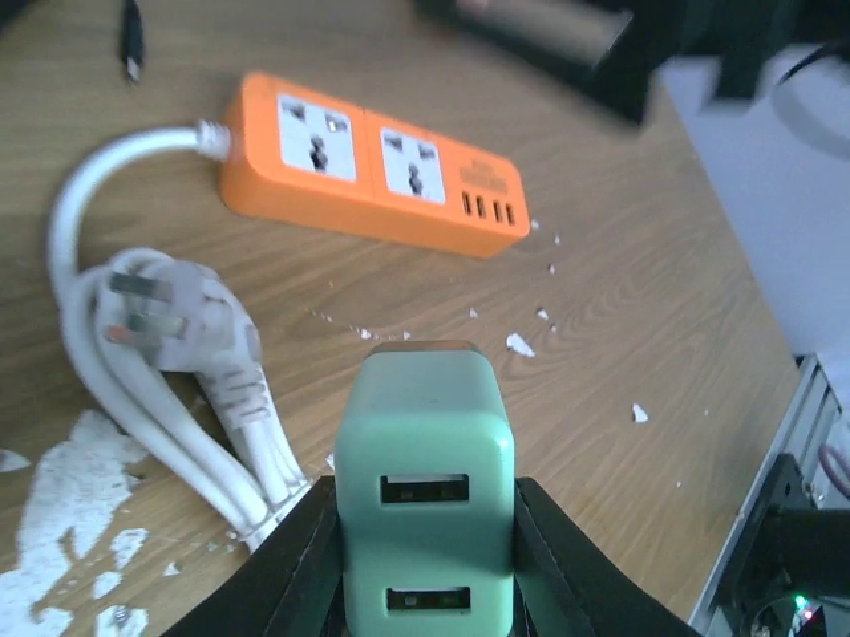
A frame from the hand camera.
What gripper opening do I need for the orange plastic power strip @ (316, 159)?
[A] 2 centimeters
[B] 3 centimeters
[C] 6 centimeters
[C]
